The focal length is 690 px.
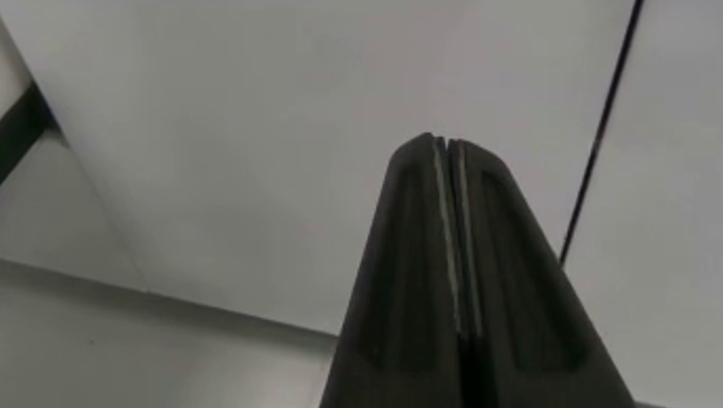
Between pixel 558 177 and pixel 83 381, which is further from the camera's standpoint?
pixel 83 381

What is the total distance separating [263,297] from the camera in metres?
0.717

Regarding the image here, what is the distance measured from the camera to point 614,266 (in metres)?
0.546

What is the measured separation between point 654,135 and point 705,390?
364 millimetres

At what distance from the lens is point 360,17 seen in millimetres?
404

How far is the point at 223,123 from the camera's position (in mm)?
509

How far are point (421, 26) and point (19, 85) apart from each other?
32.4 cm

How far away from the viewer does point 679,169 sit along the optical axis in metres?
0.450

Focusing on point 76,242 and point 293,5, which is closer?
point 293,5

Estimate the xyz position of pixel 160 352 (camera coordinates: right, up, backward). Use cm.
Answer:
(-22.8, -16.8, -81.0)

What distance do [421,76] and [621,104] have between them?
124mm

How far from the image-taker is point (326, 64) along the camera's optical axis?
44.0 cm

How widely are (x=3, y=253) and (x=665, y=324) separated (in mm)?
686

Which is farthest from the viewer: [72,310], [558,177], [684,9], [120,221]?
[72,310]

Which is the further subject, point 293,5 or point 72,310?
point 72,310

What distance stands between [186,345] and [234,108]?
410 mm

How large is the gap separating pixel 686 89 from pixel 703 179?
8.3 cm

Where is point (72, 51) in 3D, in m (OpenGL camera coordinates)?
(-0.199, 0.106, -0.485)

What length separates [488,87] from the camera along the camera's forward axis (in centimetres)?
42.3

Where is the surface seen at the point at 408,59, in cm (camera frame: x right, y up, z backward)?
(3.0, 8.9, -42.1)

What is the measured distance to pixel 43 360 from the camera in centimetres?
81.2

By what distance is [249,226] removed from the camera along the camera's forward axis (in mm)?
612

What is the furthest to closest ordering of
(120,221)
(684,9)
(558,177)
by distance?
(120,221), (558,177), (684,9)
